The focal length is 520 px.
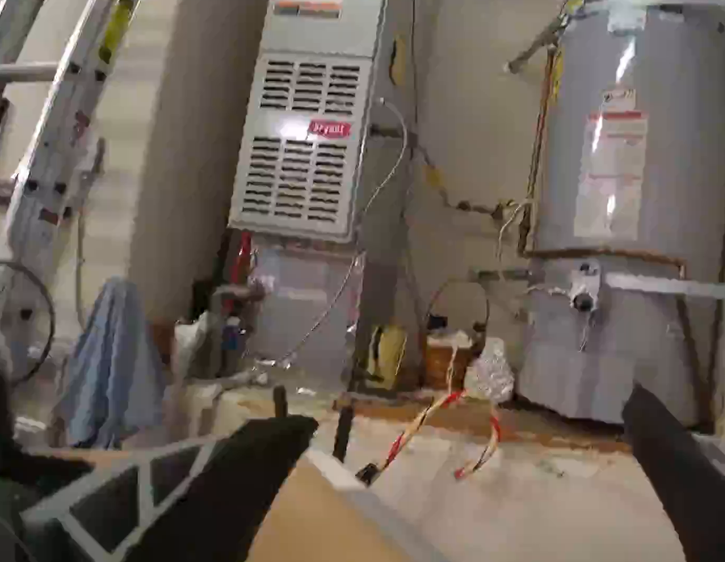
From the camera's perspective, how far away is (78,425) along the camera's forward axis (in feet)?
3.812

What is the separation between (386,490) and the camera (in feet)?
4.228

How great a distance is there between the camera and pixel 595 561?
3.909 feet

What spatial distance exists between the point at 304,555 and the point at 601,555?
119.6 cm

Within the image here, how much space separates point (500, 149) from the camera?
6.557 ft

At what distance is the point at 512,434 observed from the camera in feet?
4.197

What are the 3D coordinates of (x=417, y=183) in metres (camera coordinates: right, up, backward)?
(0.210, 0.399, -2.058)

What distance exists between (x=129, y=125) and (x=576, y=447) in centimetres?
154.9

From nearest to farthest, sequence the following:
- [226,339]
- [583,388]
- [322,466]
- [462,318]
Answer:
[322,466] < [583,388] < [226,339] < [462,318]

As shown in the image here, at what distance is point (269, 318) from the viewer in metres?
1.630

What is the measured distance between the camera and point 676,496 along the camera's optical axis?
83 millimetres

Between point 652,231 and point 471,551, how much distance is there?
1012mm

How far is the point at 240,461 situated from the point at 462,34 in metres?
2.312

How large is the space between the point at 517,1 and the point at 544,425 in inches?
69.31

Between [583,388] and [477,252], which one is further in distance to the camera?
[477,252]

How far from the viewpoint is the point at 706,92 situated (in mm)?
1342

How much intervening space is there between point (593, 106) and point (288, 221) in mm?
975

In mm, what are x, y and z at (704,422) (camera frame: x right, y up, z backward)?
(1032, -439, -1360)

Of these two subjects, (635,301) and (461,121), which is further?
(461,121)

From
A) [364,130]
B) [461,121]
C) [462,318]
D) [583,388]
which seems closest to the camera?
[583,388]

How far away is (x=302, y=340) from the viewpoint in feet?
5.223

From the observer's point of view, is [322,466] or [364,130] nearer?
[322,466]

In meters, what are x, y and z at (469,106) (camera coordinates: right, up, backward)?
(0.423, 0.725, -2.054)
